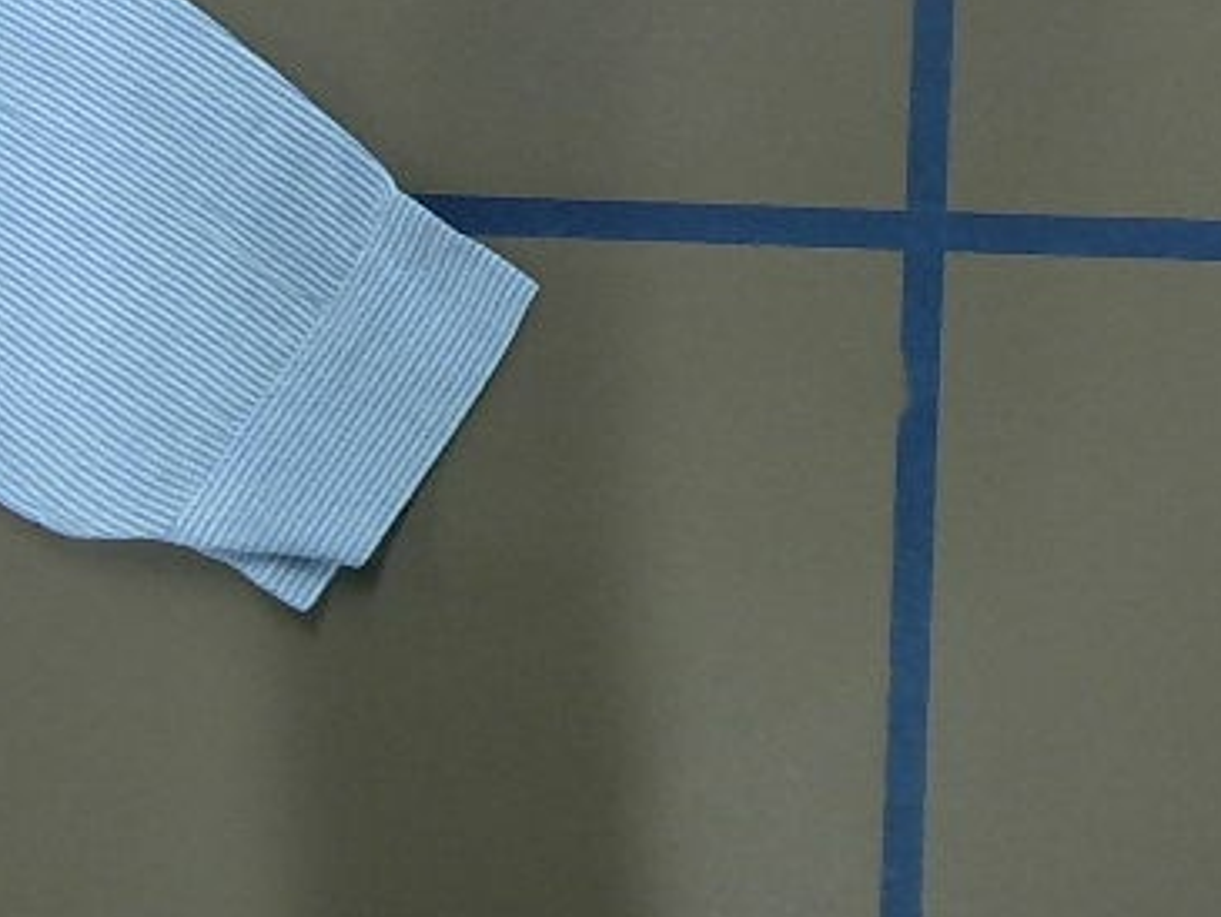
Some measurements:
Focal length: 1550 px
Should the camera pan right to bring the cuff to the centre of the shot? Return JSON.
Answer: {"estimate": "no"}
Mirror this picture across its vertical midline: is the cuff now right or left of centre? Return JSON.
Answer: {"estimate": "right"}
